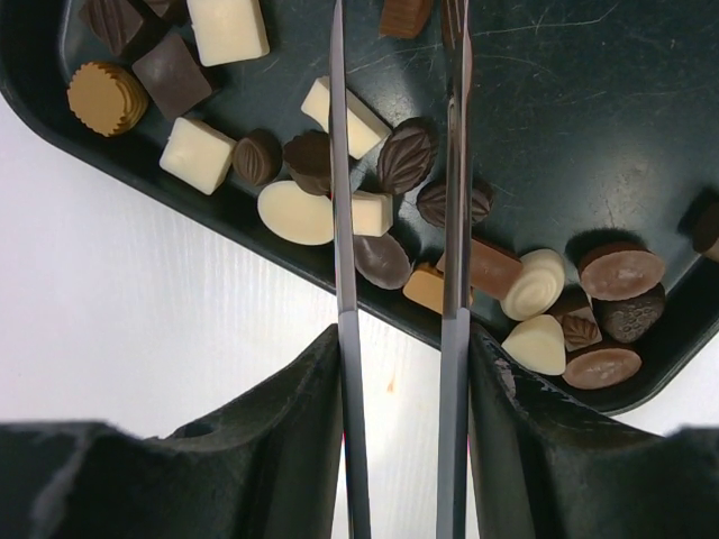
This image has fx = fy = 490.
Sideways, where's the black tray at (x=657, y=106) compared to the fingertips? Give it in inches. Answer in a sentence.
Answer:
It comes to 4.2 in right.
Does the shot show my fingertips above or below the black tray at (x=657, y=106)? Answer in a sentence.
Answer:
The fingertips appear below the black tray at (x=657, y=106) in the shot.
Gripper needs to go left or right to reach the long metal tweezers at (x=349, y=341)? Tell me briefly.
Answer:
Confirmed: left.
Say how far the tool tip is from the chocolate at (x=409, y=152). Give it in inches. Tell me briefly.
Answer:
Looks like 3.6 in.
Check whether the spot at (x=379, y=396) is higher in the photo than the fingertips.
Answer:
No.
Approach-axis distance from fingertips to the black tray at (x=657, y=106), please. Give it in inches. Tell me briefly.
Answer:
About 4.0 in along the axis.
